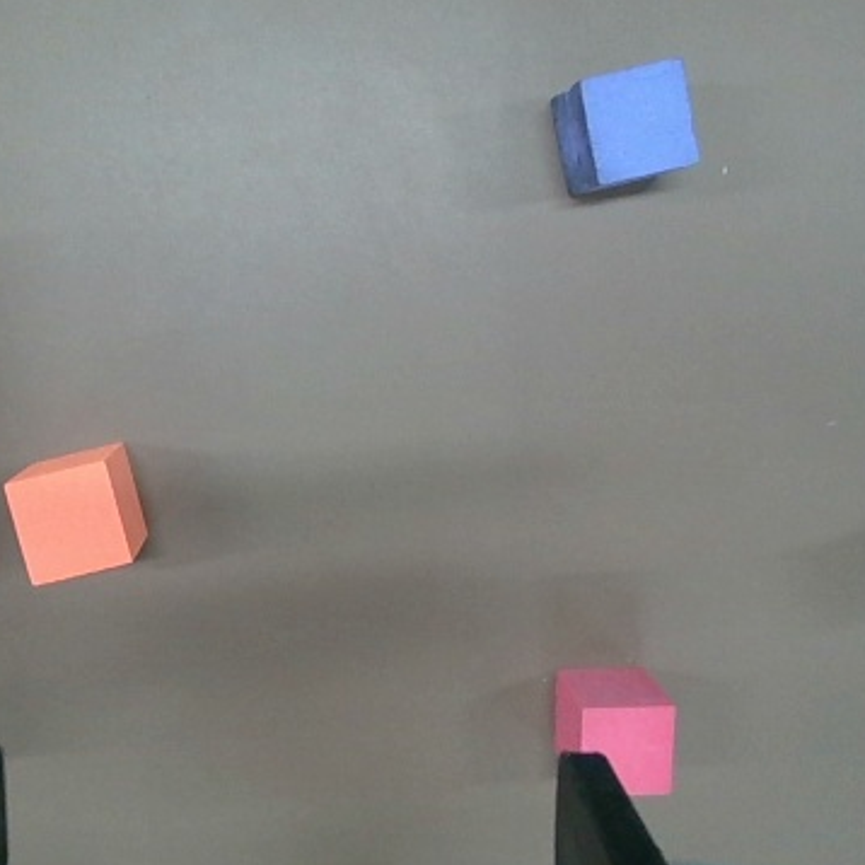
Question: To spot the small sky-blue foam cube at (622, 124) near the beginning of an edge-to-edge sweep of the photo, should the sweep begin at the left or right edge?
Answer: right

Question: If the small sky-blue foam cube at (622, 124) tows the block at (76, 506) behind it, which way is the pair heading in the image, right or left?
Answer: right

